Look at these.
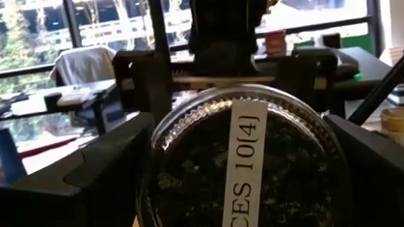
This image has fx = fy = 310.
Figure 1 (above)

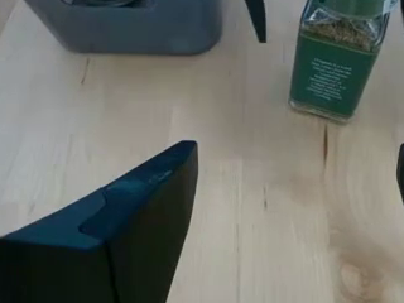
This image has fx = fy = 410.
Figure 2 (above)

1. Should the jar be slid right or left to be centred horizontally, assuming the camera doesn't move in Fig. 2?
left
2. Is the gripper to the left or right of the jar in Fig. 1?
left
